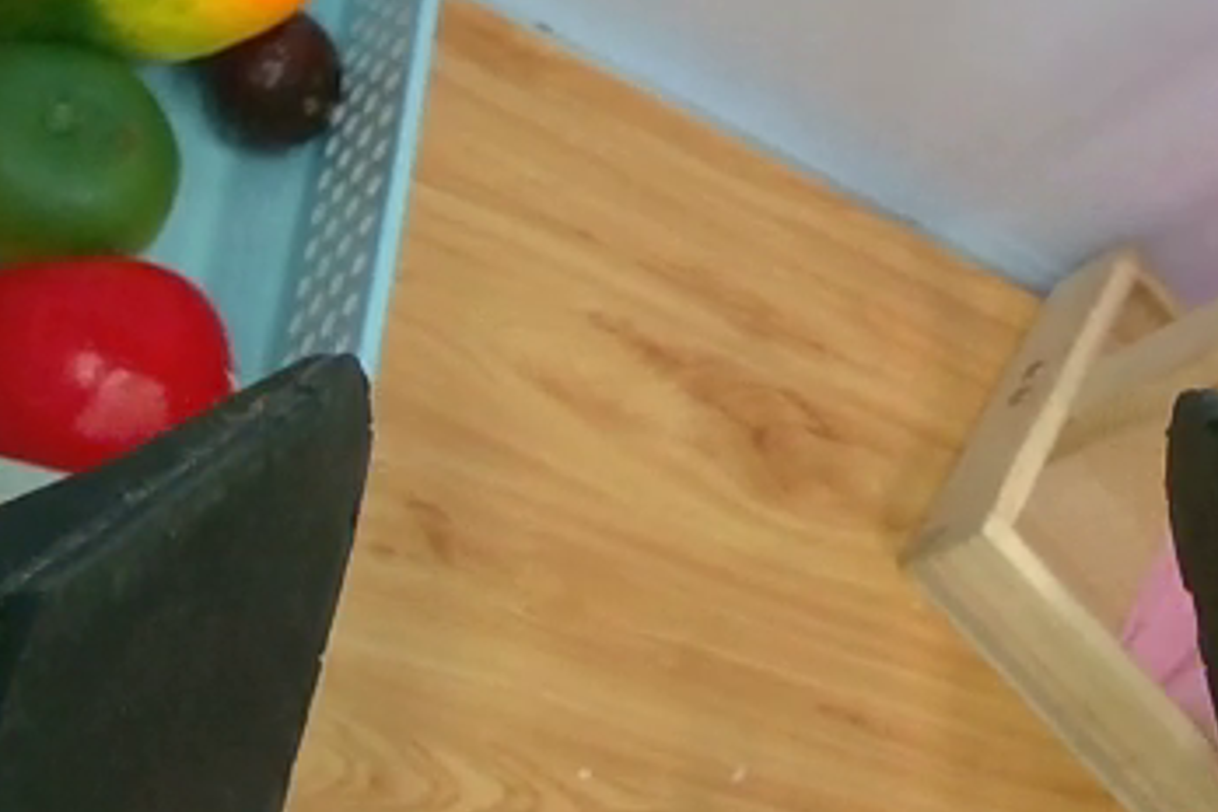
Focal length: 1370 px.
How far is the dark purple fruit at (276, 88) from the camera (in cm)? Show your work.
Physical span ≈ 4.6 cm
Edge pixels: (219, 117), (338, 58)
Apparent span = √((338 − 219)² + (117 − 58)²) = 133 px
Distance = focal length × physical span ÷ apparent span = 1370 × 4.6 ÷ 133 = 47.4 cm
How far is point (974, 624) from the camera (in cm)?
59.6
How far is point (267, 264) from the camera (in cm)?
47.1
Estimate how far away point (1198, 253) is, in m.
0.762
